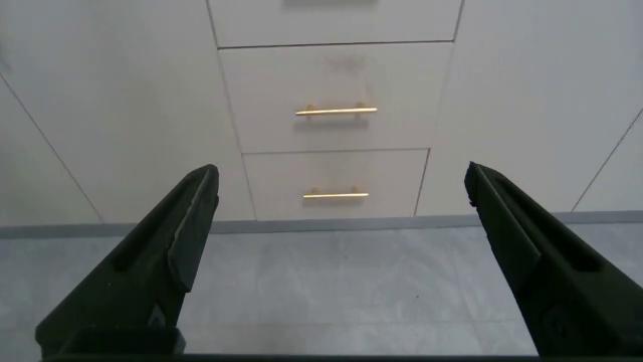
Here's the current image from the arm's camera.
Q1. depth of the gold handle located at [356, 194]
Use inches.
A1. It's about 31.2 inches away.

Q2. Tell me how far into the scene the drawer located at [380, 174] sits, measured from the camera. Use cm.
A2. The camera is 77.4 centimetres from the drawer located at [380, 174].

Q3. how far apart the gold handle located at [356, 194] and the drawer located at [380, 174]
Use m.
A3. My estimate is 0.075 metres.

